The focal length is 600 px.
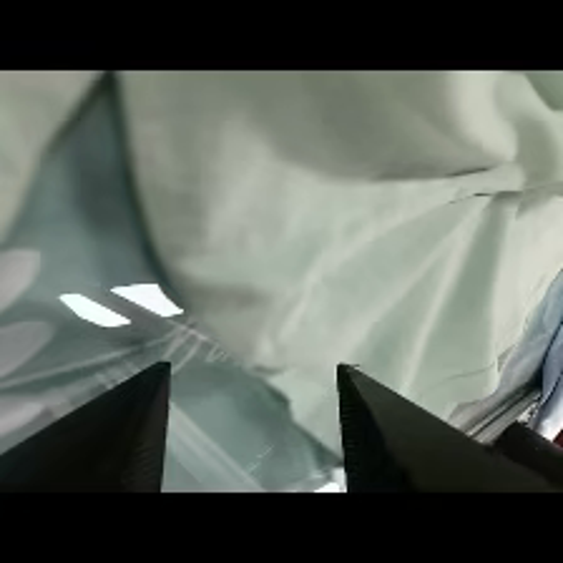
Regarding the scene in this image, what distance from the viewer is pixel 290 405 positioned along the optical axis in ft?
0.871

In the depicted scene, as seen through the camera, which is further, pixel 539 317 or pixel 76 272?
pixel 539 317

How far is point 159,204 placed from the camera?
162mm

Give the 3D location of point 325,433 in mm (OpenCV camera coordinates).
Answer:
(32, 72, 307)

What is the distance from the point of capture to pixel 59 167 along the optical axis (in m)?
0.135

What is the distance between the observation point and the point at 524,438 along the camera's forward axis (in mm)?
599

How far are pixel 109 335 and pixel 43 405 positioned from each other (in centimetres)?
2.5

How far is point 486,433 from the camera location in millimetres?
604

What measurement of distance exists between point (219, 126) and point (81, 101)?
43mm

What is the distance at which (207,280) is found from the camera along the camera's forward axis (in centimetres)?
18.8

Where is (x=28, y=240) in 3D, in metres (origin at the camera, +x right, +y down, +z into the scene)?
(-0.053, -0.012, 0.138)

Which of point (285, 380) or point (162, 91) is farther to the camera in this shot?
point (285, 380)

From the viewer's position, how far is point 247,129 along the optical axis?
17.4 centimetres

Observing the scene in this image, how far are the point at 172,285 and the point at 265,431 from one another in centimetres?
10.5

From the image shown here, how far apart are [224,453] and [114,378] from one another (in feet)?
0.271

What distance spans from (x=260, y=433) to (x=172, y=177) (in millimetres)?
135

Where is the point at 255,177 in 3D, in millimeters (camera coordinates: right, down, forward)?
(-2, -35, 185)

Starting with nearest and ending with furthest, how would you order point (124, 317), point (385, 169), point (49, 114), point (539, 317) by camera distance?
point (49, 114)
point (124, 317)
point (385, 169)
point (539, 317)

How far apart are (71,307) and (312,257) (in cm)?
9.8

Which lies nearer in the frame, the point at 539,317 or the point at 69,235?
the point at 69,235

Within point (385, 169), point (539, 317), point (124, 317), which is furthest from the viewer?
point (539, 317)

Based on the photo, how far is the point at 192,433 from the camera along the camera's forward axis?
220 mm

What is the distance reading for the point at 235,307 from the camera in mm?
203
